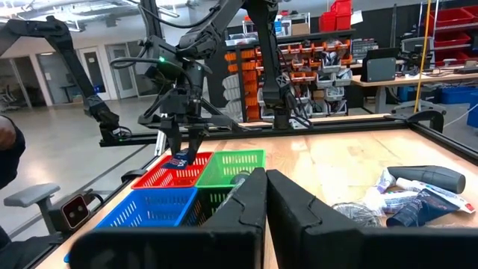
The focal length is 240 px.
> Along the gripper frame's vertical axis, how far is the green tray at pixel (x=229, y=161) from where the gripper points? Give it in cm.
Shift 18.2 centimetres down.
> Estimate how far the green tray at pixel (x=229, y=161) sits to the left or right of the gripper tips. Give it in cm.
Just about 3.6 centimetres to the left.
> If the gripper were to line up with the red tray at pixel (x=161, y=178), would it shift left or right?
Left, no doubt.
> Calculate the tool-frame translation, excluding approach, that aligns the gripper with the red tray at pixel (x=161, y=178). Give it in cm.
Go 17.9 centimetres to the left and 20.9 centimetres down.
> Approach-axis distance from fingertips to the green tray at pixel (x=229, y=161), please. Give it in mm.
Approximately 374 millimetres.
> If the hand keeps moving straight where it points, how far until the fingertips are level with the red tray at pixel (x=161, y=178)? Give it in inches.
Close to 13.7 inches.
